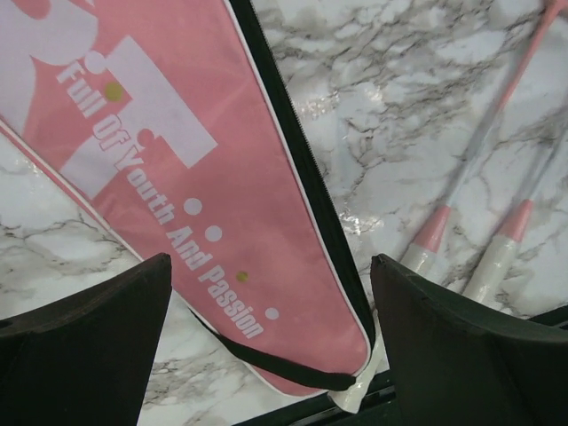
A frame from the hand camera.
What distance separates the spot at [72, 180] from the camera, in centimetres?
23.6
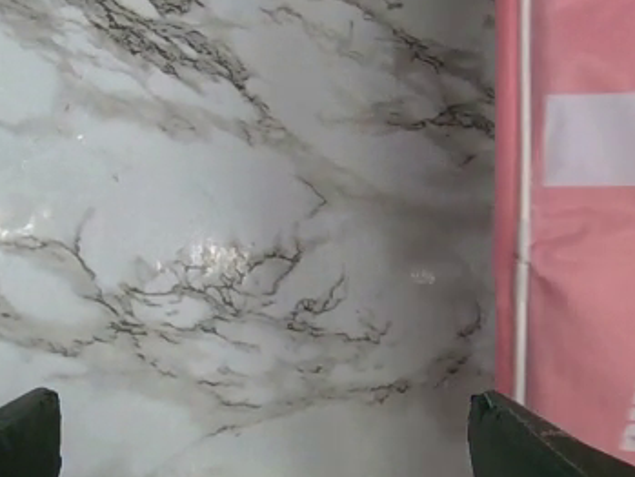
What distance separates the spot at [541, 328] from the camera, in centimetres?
22.2
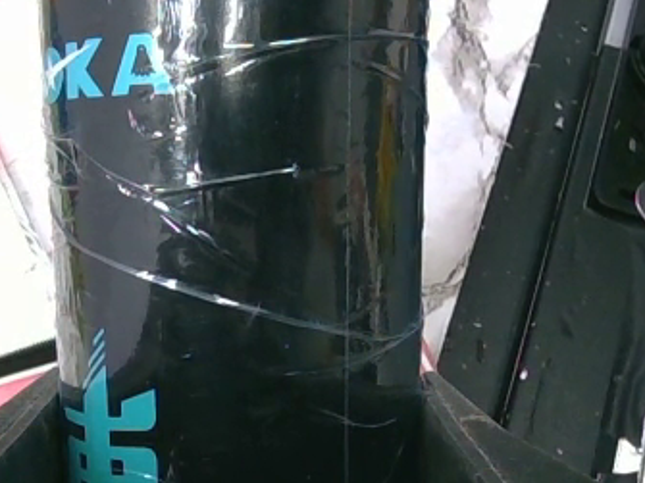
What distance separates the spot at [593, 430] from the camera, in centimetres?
33.4
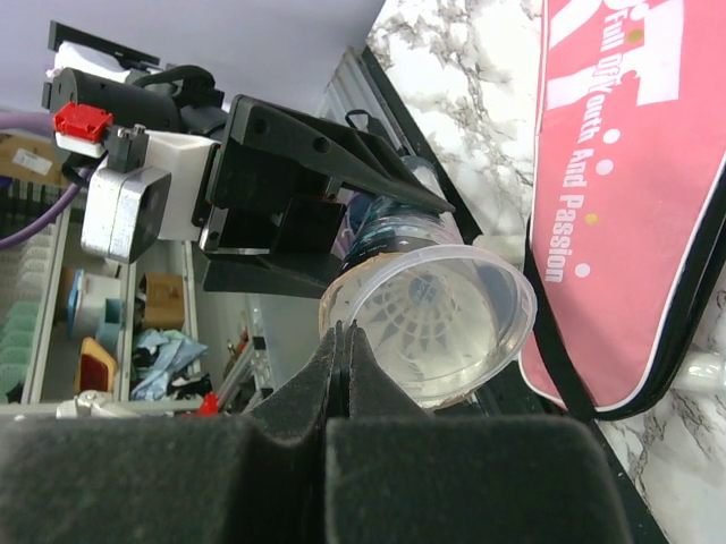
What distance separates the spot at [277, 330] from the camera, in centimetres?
87.6
